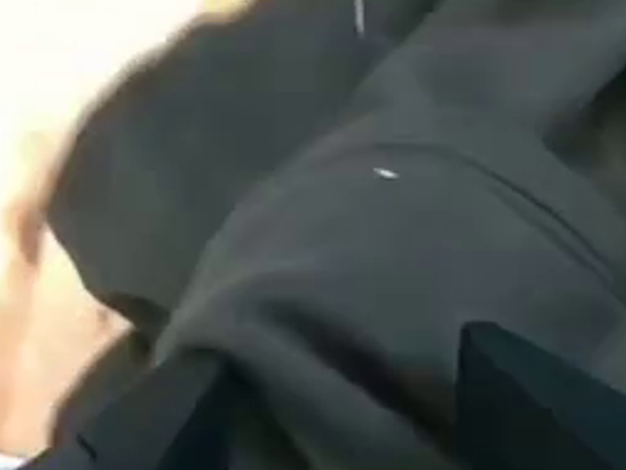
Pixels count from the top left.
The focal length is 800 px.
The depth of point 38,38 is 12 in.
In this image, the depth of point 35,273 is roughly 11 in.
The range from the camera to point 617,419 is 3 in.
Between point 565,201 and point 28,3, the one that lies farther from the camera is point 28,3.
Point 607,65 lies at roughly 6 in from the camera.
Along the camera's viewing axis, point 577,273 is 5 in out.
